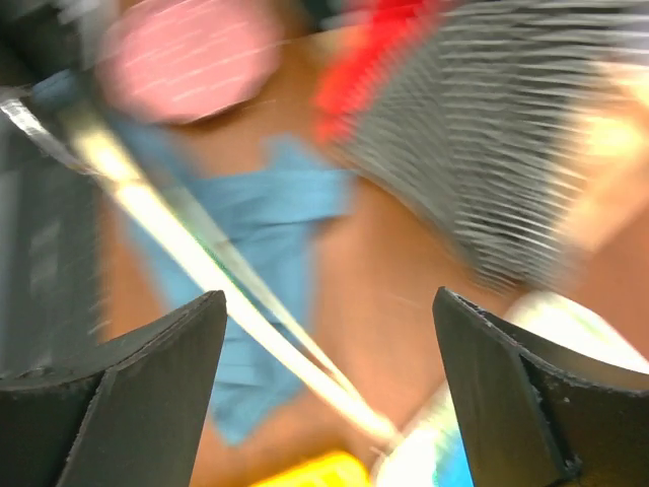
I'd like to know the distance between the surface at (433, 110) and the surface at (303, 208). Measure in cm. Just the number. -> 16.9
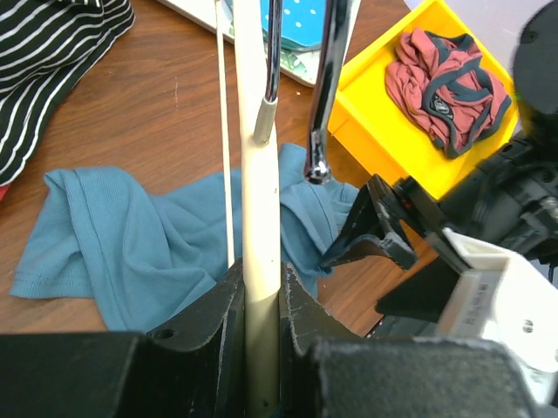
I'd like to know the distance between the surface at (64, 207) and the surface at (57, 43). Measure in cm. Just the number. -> 14.1
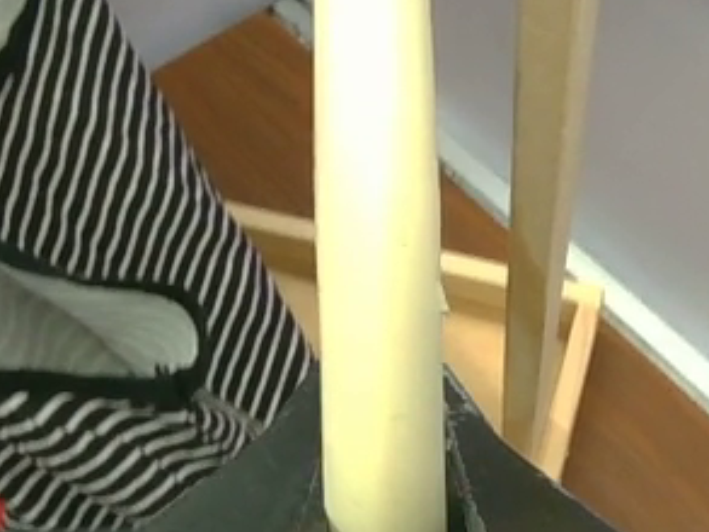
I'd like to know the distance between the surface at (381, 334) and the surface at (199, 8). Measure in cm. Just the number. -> 80.4
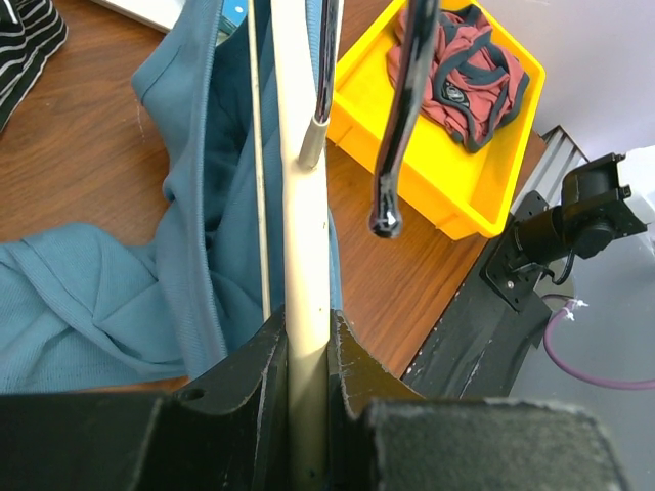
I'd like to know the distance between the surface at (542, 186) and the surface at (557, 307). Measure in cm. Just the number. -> 19.9
